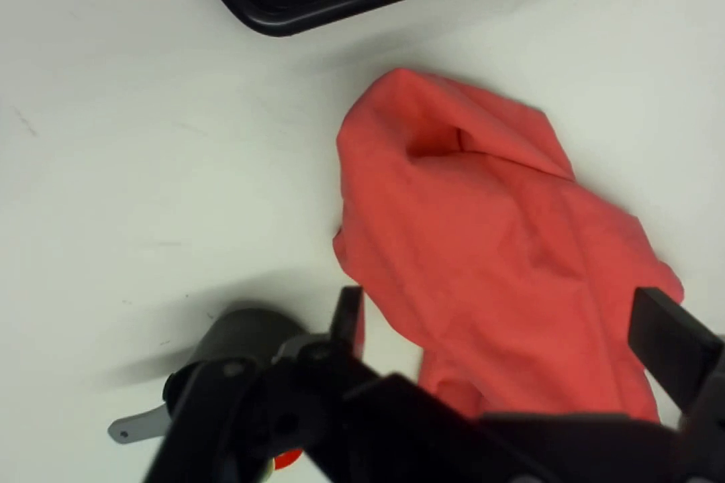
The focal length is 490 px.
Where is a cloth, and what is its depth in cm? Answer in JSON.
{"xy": [499, 262], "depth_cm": 34.2}
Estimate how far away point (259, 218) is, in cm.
41.3
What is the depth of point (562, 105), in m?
0.371
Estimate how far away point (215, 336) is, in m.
0.408
